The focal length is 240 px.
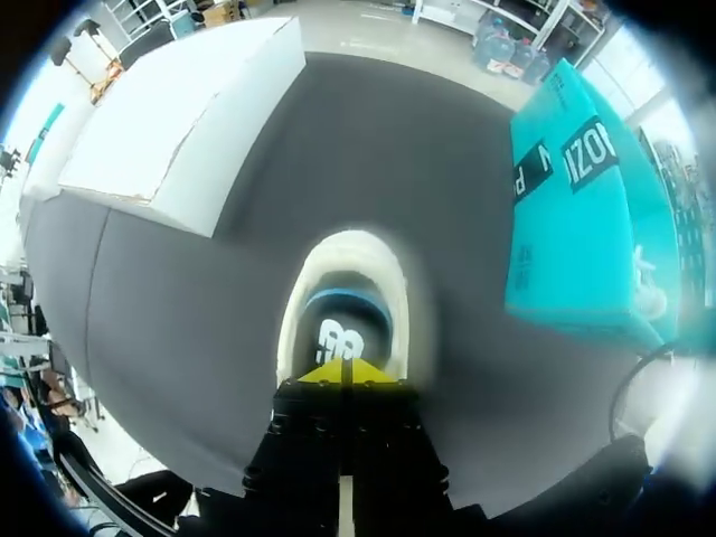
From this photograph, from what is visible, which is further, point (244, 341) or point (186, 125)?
point (244, 341)

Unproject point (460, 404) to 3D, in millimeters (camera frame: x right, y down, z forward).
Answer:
(117, 144, 203)

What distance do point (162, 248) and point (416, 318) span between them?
11.74 inches

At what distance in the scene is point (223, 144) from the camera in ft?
0.596

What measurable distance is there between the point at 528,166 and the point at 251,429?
0.431 m

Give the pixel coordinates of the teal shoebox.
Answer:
(571, 213)

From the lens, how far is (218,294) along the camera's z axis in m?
0.213

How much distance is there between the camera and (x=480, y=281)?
21.9 centimetres

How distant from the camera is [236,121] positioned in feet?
0.604

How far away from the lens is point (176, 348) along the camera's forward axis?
20.5 centimetres

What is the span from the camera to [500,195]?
0.758 feet

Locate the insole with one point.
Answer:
[336, 333]

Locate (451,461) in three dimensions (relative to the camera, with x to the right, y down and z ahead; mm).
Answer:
(120, 230, 194)

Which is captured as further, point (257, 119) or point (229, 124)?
point (257, 119)

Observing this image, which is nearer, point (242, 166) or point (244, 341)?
point (244, 341)

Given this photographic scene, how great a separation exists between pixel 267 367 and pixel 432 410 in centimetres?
17.2

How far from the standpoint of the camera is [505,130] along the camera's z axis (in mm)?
244

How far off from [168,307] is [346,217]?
226 millimetres

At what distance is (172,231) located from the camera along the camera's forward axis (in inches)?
8.72
